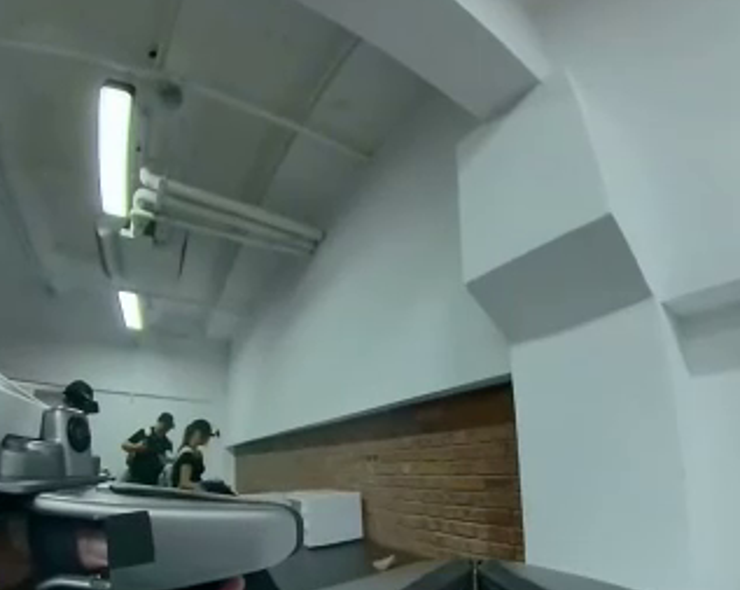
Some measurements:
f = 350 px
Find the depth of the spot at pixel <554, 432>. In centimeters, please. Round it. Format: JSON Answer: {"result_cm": 69}
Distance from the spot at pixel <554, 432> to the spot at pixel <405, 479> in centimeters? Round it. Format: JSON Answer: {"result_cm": 96}
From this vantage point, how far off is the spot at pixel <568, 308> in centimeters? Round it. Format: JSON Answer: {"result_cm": 73}
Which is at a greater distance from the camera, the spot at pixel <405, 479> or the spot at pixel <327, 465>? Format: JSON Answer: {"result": "spot at pixel <327, 465>"}
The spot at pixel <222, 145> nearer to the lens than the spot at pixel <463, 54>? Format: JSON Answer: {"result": false}
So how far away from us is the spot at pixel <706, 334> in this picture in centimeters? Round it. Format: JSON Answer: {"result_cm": 57}
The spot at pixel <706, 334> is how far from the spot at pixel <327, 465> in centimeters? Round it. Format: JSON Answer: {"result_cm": 219}
